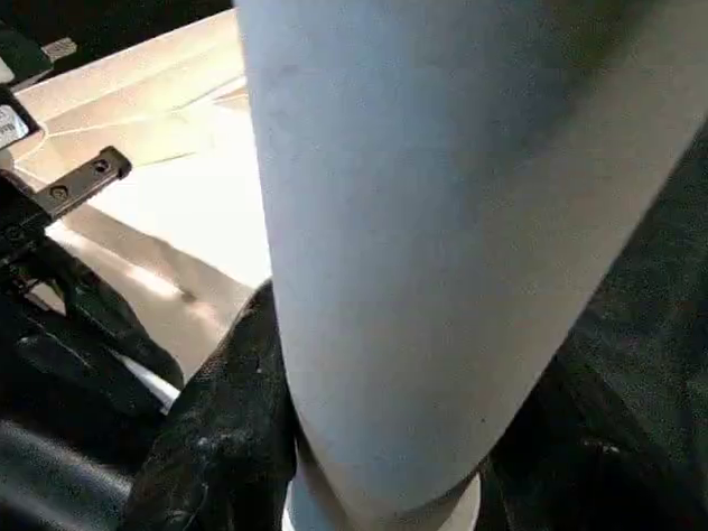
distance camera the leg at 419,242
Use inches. Around 1.8 inches.
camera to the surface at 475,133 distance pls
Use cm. Around 4.0 centimetres.
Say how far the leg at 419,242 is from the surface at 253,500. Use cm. Around 4.6 centimetres.
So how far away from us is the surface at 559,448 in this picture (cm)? Around 6.4 centimetres.
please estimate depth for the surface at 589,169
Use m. Around 0.042 metres.
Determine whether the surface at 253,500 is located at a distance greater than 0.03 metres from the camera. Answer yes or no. Yes.
